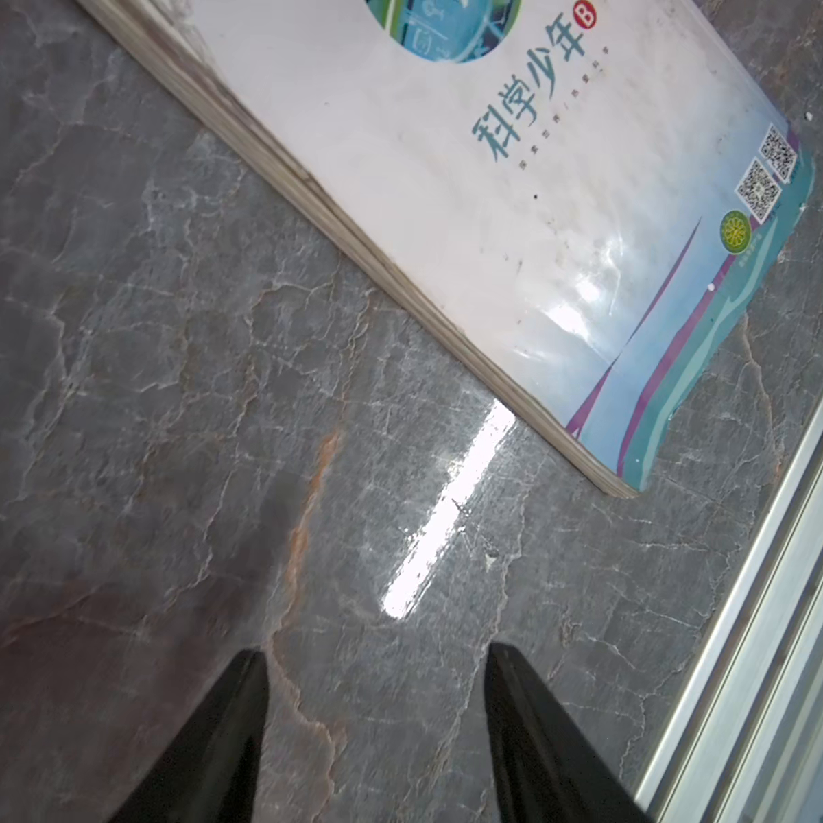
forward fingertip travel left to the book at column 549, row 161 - 15 centimeters
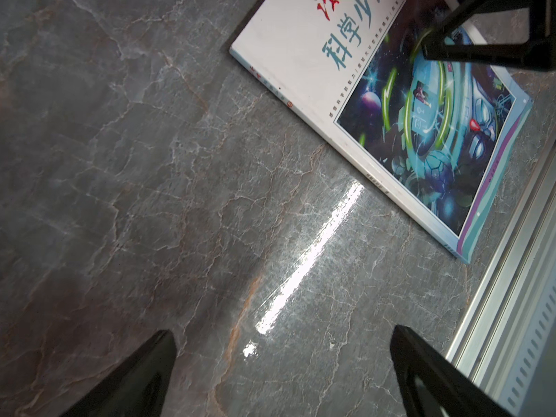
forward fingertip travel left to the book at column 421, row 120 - 16 centimeters
